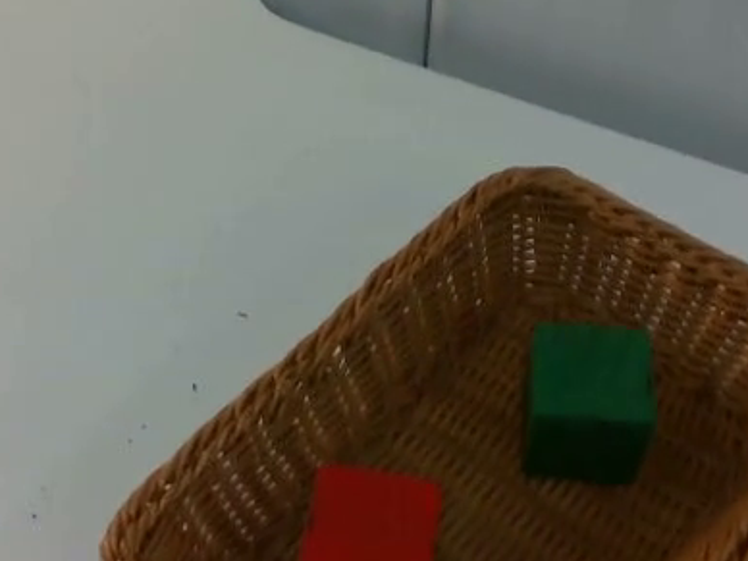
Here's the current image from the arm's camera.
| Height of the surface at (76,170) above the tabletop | 0.0 inches |
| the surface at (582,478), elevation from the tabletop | 0.6 inches |
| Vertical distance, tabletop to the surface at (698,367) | 0.8 inches |
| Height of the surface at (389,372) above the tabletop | 1.2 inches |
